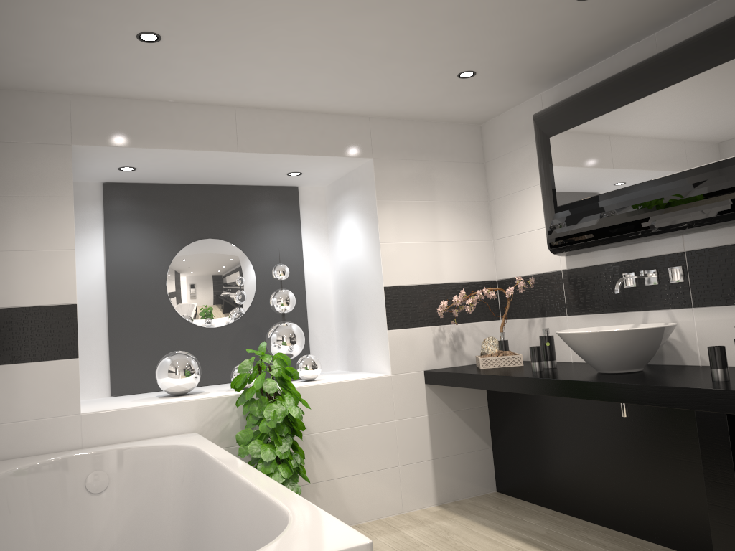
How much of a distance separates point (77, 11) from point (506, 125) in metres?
2.75

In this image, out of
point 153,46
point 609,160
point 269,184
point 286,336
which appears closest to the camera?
point 153,46

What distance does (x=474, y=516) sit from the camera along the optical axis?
374cm

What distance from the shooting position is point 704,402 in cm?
233

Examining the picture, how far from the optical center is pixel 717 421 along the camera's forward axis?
2285 mm

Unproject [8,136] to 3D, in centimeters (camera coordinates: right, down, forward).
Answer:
(-183, -60, 324)

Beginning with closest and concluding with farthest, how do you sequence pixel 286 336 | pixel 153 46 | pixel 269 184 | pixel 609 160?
1. pixel 153 46
2. pixel 609 160
3. pixel 286 336
4. pixel 269 184

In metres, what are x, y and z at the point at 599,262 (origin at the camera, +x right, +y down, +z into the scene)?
(1.32, 0.05, 3.61)

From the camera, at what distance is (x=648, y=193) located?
3.00 metres

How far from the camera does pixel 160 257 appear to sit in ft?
14.0

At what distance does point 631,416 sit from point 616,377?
451 mm

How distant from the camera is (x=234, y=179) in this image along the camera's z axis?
442cm

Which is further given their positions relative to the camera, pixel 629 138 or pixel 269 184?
pixel 269 184

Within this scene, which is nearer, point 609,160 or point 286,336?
point 609,160

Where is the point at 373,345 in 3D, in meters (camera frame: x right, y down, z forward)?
(0.04, 0.60, 4.22)

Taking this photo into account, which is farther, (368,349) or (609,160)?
(368,349)

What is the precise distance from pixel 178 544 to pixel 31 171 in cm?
199

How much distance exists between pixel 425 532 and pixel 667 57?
2.74m

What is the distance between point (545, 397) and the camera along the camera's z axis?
3.78 metres

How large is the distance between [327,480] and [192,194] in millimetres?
2120

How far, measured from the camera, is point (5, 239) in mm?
3173

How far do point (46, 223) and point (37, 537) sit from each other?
1492mm

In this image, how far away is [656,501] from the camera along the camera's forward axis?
10.1 feet
